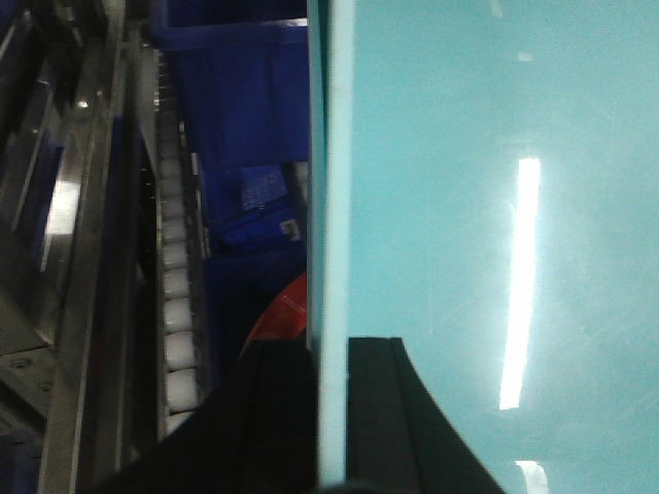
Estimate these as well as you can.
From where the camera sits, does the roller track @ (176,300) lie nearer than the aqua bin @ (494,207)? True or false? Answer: false
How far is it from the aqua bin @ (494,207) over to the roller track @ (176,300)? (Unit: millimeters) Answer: 394 millimeters
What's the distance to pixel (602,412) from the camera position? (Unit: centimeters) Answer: 19.7 centimeters
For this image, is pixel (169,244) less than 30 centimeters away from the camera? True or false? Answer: false
